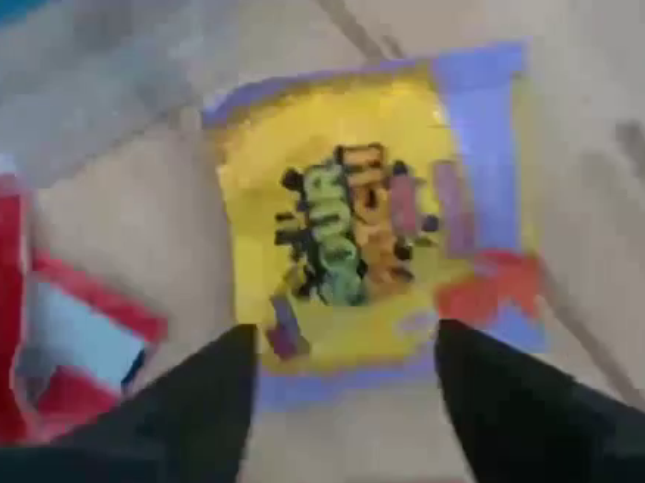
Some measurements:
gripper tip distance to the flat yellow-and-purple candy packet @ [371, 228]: 1.3in
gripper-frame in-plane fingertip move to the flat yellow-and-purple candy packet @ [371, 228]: 0.2in to the right, 0.8in up
